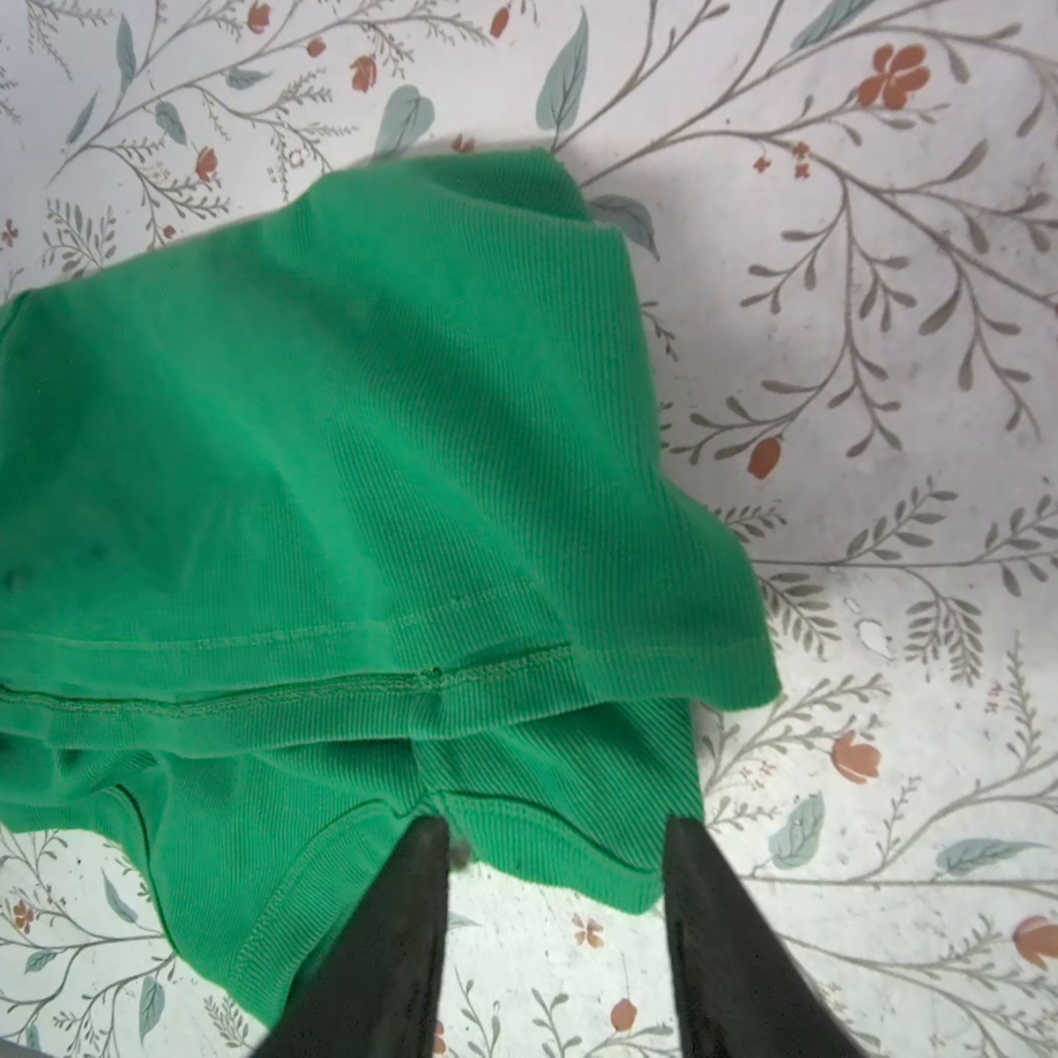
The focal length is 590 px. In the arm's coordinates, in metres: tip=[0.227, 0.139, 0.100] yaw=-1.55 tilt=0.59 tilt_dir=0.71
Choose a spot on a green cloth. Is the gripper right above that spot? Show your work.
Green cloth: pixel (312, 578)
Spot straight below the gripper: (649, 714)
Offset right in the picture ≈ -0.099 m
Offset up in the picture ≈ 0.031 m
Picture right, in the arm's axes = (cos(yaw), sin(yaw)) = (cos(-1.55), sin(-1.55)) = (0.021, -1.000)
Picture up, in the arm's axes = (-sin(yaw), cos(yaw)) = (1.000, 0.021)
Move = offset right × picture right + offset up × picture up = -0.099 × (0.021, -1.000) + 0.031 × (1.000, 0.021) = (0.029, 0.100) m
New position = tip + move = (0.227, 0.139) + (0.029, 0.100) = (0.256, 0.239) m
Length of the move = √(0.029² + 0.100²) = 0.104 m
Lined up (within 0.02 m)? 0.104 ≥ 0.02, so no
